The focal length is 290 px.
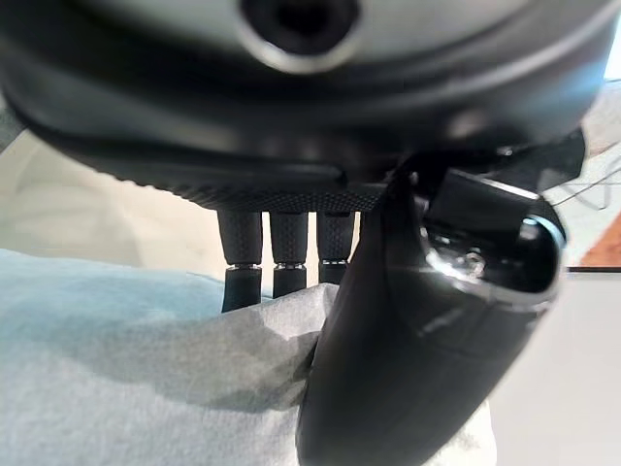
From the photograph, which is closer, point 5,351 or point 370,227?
point 370,227

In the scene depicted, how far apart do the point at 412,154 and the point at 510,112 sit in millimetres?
19

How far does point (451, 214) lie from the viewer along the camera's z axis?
0.213 feet

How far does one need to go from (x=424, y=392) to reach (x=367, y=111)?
0.07 metres

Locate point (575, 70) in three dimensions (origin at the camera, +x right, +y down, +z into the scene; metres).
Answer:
(0.042, -0.029, 0.049)

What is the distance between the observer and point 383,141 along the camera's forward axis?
0.06 meters

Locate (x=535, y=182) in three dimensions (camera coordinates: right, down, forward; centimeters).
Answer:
(4.6, -1.4, 6.5)

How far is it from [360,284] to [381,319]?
0.01 meters

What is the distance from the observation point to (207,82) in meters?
0.06

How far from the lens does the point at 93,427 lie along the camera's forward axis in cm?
10.3

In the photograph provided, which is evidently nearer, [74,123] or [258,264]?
[74,123]

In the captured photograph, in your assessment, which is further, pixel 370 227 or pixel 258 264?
pixel 258 264

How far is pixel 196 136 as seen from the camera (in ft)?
0.20

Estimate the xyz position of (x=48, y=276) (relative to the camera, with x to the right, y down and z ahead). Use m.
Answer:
(-0.136, 0.016, 0.144)

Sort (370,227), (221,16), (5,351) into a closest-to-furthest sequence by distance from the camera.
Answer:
(221,16)
(370,227)
(5,351)

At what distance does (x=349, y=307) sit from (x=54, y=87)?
3.15 inches

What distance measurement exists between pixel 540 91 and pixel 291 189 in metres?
0.06

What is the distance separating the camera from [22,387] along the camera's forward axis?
0.10 meters

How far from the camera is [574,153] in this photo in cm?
7.8

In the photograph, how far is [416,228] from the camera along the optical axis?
6.2cm

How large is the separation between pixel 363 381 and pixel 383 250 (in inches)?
1.58

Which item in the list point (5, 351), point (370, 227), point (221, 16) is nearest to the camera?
point (221, 16)

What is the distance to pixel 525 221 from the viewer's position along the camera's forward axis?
6.9 centimetres
